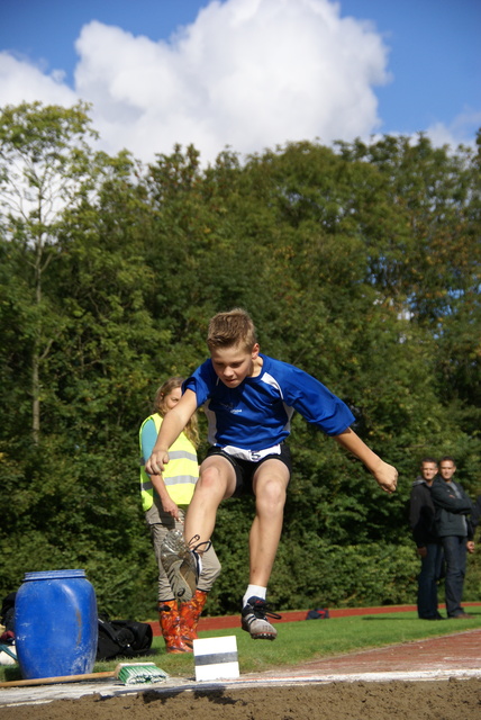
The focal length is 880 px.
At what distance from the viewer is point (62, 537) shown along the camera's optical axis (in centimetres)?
1669

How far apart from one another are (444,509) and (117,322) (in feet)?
36.0

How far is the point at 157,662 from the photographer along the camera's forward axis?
6980 mm

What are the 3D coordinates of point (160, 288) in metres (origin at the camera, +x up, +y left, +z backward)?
(1.89, 2.12, -23.14)

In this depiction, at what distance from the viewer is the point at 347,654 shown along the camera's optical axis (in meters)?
8.88

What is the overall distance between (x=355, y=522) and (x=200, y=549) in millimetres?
19029

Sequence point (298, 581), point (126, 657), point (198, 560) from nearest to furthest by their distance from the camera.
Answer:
1. point (198, 560)
2. point (126, 657)
3. point (298, 581)

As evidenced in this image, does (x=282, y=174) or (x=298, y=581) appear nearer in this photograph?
(x=298, y=581)

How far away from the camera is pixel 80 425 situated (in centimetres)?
1931

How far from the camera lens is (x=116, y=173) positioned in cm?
2034

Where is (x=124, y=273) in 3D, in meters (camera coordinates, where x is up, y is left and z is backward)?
(2.00, 2.71, -20.39)

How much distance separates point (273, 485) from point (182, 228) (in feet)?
66.4

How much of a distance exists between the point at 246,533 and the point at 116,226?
26.6ft

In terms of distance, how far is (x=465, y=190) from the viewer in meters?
40.1

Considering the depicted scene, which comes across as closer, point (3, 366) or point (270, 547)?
point (270, 547)

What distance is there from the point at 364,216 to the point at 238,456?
1230 inches

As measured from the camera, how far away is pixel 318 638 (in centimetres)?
966

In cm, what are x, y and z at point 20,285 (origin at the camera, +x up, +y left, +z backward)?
(158, 465, -1852)

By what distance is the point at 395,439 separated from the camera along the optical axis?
79.0 feet

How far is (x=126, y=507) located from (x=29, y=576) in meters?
10.8

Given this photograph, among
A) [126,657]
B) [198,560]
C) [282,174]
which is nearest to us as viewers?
[198,560]

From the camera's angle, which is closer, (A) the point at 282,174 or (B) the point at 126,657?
(B) the point at 126,657

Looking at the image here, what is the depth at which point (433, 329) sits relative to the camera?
36312 mm
